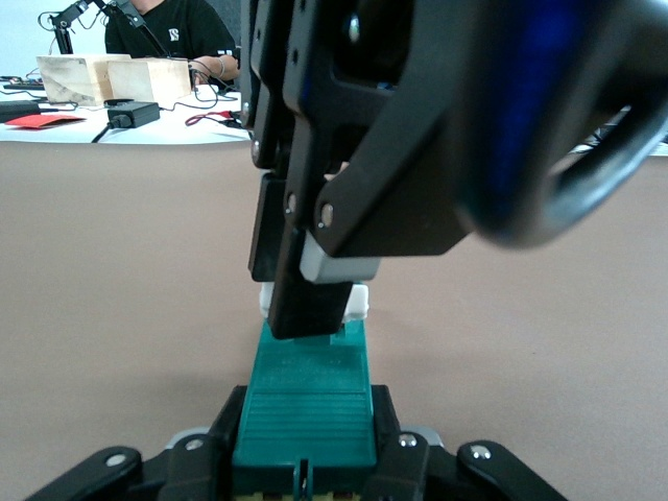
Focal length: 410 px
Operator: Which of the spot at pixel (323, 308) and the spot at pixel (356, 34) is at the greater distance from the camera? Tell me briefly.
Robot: The more distant is the spot at pixel (323, 308).
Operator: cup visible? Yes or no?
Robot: no
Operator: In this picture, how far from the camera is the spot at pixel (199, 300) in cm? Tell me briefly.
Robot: Maybe 23.6 cm.
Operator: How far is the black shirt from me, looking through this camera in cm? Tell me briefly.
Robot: Estimated at 156.2 cm.
